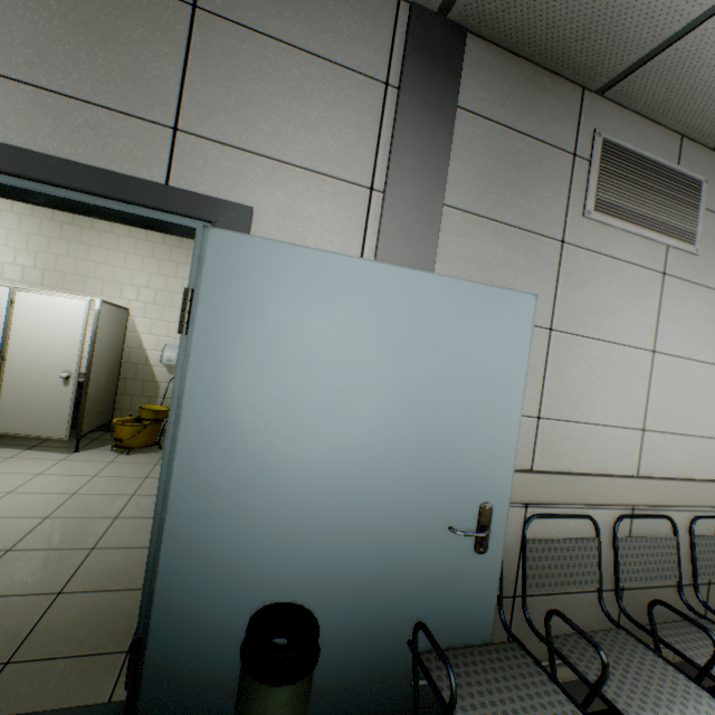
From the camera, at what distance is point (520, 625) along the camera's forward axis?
195 cm

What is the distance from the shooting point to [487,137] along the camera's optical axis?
1805 millimetres

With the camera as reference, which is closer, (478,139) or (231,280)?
(231,280)

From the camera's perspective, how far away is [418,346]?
153 centimetres

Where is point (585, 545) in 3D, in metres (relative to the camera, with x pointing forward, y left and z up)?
(1.98, -1.27, -1.04)

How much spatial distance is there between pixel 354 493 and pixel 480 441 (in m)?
0.61

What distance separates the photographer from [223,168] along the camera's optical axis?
56.6 inches

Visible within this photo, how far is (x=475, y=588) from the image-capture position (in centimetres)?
160

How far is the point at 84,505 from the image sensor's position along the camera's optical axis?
324cm

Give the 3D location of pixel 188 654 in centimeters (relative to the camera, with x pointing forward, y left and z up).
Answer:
(135, 64, -112)

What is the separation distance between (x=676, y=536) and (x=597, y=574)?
0.69 meters

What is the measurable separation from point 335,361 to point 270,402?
0.99 ft

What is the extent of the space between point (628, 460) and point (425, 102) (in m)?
2.30

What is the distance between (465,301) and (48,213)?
6.63m

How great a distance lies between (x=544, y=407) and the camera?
1961mm

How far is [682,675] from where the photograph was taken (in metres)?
1.57

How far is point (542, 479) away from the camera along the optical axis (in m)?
1.91

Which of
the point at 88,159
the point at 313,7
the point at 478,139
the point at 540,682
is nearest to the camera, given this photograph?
the point at 88,159

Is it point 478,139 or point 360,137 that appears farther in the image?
point 478,139

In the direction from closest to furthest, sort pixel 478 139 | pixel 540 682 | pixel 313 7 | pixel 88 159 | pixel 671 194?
pixel 88 159 → pixel 540 682 → pixel 313 7 → pixel 478 139 → pixel 671 194

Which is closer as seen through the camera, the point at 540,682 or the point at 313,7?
the point at 540,682

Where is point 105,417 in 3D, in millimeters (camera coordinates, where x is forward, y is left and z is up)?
(5340, 3763, -893)

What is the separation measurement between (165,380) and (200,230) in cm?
522
